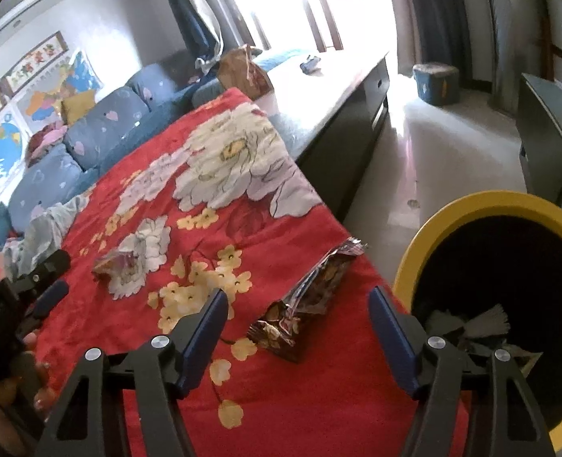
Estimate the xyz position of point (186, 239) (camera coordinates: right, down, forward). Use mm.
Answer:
(-85, 10, 212)

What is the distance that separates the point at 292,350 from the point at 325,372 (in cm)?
2.1

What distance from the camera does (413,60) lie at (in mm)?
1331

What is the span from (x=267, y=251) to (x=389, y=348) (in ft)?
0.36

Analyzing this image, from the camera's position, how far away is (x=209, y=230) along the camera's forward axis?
218mm

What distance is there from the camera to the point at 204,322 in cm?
8.8

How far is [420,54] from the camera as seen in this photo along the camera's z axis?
4.088ft

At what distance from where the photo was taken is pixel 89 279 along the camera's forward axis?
0.26 meters

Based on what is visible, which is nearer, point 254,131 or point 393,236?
point 254,131

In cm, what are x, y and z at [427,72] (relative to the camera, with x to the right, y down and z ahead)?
(89.9, -99.0, 112.9)

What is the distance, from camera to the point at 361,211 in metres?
0.93

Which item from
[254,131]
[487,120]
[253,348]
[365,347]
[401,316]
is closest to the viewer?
[401,316]

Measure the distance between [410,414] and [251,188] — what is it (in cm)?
21.6

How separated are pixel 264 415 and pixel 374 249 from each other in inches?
30.68

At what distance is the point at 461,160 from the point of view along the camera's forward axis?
0.90 m

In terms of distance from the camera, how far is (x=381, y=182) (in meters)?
0.99

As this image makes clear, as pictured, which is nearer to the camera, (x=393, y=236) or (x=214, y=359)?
(x=214, y=359)

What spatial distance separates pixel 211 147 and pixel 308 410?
333 millimetres

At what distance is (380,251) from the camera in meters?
0.79

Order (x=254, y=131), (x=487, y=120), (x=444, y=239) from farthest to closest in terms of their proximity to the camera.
1. (x=487, y=120)
2. (x=254, y=131)
3. (x=444, y=239)

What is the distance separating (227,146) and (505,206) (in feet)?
1.12

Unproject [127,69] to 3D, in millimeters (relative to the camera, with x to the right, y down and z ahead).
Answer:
(-1903, -1931, 2143)

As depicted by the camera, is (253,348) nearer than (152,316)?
Yes
